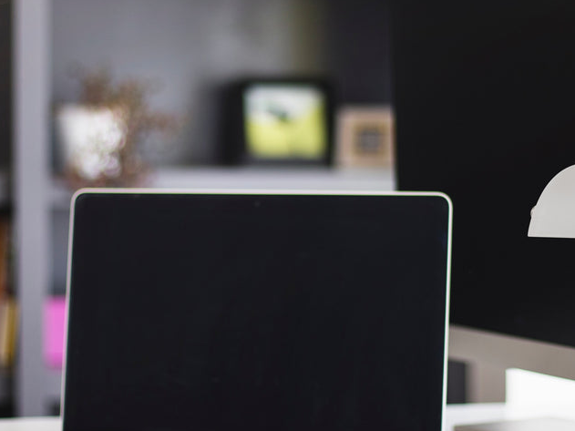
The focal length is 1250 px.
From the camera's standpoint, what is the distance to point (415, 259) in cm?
121

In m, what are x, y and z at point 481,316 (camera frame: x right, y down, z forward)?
(0.22, 0.11, 1.40)

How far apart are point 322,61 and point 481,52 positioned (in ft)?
4.53

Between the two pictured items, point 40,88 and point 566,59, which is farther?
point 40,88

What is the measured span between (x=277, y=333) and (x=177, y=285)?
0.12 m

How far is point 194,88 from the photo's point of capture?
270cm

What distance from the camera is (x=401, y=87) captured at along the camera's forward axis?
1.48 m

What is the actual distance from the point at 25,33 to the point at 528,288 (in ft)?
4.30

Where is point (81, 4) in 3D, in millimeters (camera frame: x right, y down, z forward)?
(-439, -451, 2665)

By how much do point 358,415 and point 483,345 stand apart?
26 cm

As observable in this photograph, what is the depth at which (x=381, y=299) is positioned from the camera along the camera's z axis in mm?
1213

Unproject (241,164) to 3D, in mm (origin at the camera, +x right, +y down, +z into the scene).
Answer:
(-96, -106, 2593)

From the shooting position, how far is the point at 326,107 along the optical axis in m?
2.63

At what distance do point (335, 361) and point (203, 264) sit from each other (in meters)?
0.17

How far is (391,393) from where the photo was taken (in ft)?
3.91

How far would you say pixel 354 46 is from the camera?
9.05ft

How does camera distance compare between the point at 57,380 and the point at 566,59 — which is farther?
the point at 57,380

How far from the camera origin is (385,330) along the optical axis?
3.95ft

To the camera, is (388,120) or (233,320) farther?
(388,120)

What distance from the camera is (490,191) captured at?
137 cm

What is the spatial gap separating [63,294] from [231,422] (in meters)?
1.46
